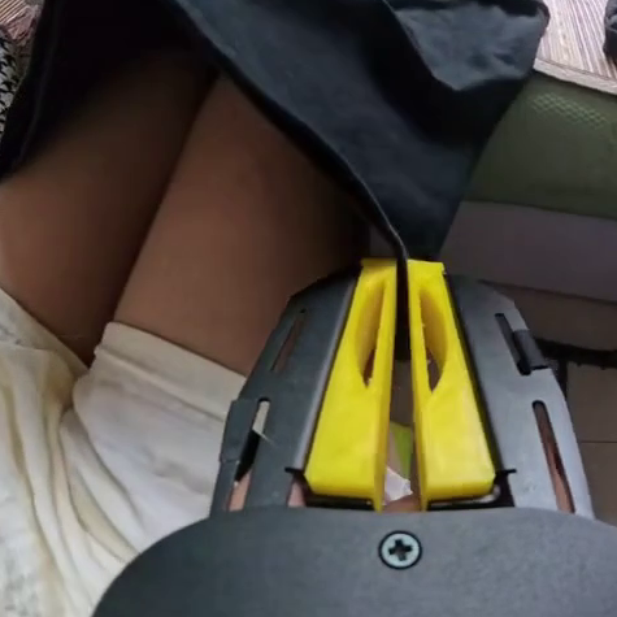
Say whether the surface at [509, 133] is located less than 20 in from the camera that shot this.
Yes

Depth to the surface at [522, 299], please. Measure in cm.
82.8 cm

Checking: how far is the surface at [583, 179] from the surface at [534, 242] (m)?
0.274 m

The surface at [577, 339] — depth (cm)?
76.4 cm

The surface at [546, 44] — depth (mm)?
345 mm

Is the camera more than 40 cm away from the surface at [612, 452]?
Yes

